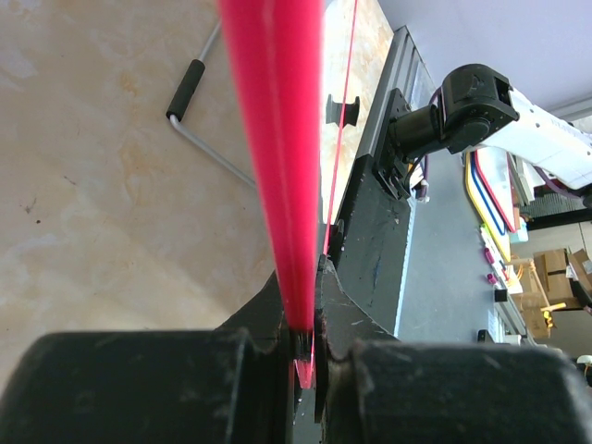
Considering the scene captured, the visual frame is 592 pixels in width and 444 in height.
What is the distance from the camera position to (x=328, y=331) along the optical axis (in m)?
0.08

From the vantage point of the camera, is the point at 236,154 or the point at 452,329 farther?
the point at 452,329

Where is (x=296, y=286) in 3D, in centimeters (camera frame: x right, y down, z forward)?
(-0.1, 1.3, 7.6)

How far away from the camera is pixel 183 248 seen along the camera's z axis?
0.22 meters

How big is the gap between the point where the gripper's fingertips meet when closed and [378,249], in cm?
28.1

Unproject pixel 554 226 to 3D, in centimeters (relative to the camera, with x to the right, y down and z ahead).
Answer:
(297.4, 4.1, 418.8)

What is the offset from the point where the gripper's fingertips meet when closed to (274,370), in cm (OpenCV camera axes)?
(-0.4, 0.0, -10.2)

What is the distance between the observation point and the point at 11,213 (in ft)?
0.53

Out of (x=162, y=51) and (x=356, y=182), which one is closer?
(x=162, y=51)

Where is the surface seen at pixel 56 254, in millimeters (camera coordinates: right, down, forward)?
(-116, 15, 171)

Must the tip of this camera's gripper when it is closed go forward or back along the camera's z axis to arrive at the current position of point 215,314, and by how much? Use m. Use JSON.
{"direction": "forward", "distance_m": 0.083}

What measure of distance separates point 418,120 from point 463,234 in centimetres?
32.4

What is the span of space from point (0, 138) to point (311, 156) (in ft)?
0.58

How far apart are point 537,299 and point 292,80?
3243 millimetres

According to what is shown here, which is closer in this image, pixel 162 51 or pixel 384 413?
pixel 384 413

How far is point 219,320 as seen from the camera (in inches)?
9.21

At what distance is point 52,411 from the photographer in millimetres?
31

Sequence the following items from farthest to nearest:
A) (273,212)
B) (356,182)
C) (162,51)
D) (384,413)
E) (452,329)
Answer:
(452,329)
(356,182)
(162,51)
(273,212)
(384,413)

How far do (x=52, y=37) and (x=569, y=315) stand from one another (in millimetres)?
4520

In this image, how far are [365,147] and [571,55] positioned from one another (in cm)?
51.5

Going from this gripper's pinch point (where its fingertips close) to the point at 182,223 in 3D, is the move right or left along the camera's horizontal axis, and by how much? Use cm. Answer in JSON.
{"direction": "left", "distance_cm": 7.5}

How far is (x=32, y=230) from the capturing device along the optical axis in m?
0.17

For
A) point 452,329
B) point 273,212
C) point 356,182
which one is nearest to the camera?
point 273,212

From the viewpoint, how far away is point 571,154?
460mm

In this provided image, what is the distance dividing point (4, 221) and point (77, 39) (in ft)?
0.36

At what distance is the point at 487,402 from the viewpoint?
30 millimetres

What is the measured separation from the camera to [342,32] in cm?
46.6
